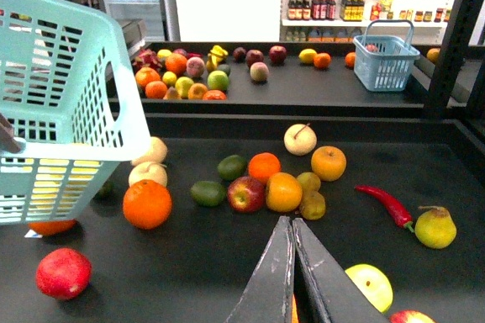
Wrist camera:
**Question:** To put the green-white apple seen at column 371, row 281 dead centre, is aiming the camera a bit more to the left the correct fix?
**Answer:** no

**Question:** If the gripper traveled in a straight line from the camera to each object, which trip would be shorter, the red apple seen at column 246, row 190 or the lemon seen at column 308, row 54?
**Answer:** the red apple

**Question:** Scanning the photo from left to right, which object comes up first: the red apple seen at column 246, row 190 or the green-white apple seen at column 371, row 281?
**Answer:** the red apple

